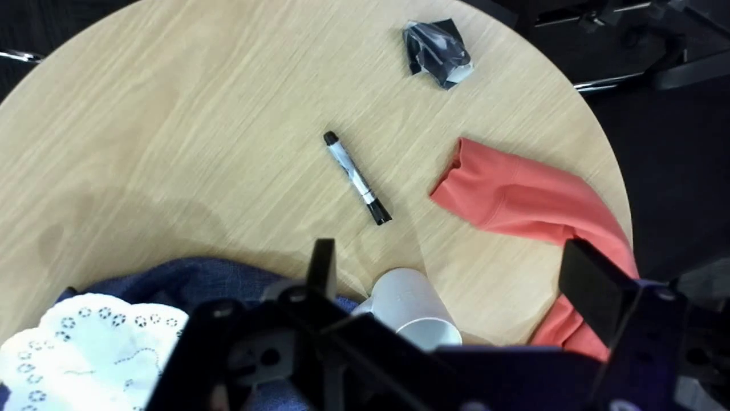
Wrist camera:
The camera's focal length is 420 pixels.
1. Of the two, the spot at column 564, row 216 and the spot at column 708, row 239, which one is farther back? Tell me briefly.
My answer is the spot at column 708, row 239.
2. The marker located at column 357, row 178 is how far from the camera in centimeters? Tell me briefly.
The camera is 49.8 cm from the marker located at column 357, row 178.
3. The spot at column 408, row 343 is how far from the camera in centimeters? Tell me briefly.
Roughly 9.0 cm from the viewpoint.
4. please estimate depth for the spot at column 311, row 24
(in centimeters) Tell me briefly.
44.4 cm from the camera.
5. In this photo, does the spot at column 189, row 313 lie less than 30 cm from the point the shot was taken from? Yes or no?
No.
6. Estimate depth: the spot at column 661, row 330. (in centimeters) Tell me briefly.
It's 9.3 cm away.
7. What is the distance between the camera and the spot at column 388, row 221 in centimeters? Tell me briefly.
I'd say 52.6 cm.
